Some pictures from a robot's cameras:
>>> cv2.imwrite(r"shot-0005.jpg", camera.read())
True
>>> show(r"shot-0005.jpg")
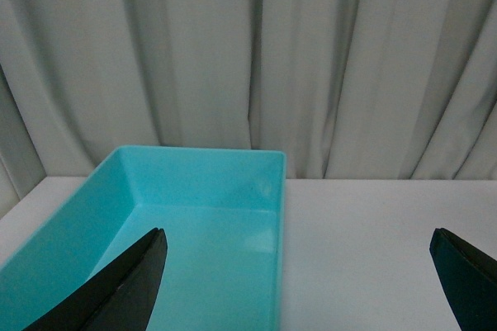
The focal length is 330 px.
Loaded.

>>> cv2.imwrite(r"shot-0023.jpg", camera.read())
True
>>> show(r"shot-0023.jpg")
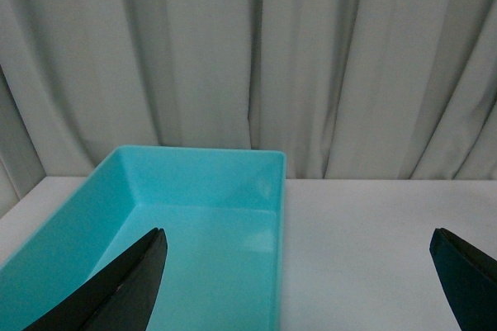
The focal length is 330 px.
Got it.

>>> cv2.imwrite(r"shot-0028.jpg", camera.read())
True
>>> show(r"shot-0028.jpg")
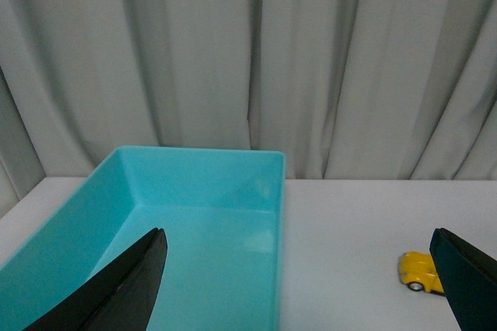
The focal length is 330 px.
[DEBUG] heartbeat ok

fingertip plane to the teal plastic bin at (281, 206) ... 21 cm
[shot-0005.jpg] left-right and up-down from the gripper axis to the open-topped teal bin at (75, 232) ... 22 cm left and 19 cm down
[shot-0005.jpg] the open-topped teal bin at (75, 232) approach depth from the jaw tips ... 20 cm
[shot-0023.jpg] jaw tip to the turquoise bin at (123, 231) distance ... 42 cm
